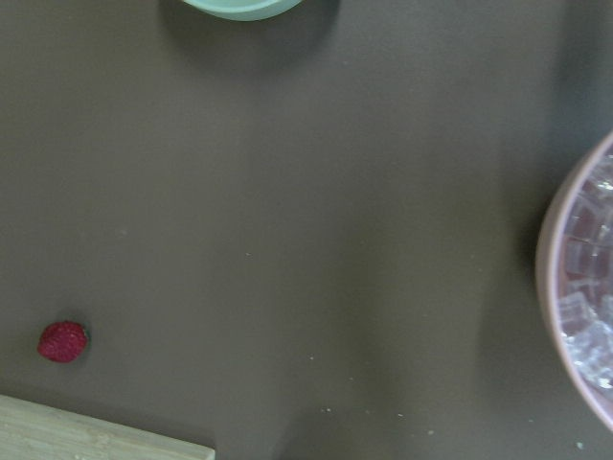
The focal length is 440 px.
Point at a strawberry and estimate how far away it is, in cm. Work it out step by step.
Location: (64, 339)
Opposite edges: (43, 331), (82, 350)
Size in the image = sqrt((82 - 43)^2 + (350 - 331)^2) = 43 px
Physical size ≈ 3.2 cm
Distance from the camera = focal length * physical size / size in the image = 440 * 3.2 / 43 = 32.7 cm
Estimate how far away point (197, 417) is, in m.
0.34
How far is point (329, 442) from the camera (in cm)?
32.5
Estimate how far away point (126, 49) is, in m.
0.33
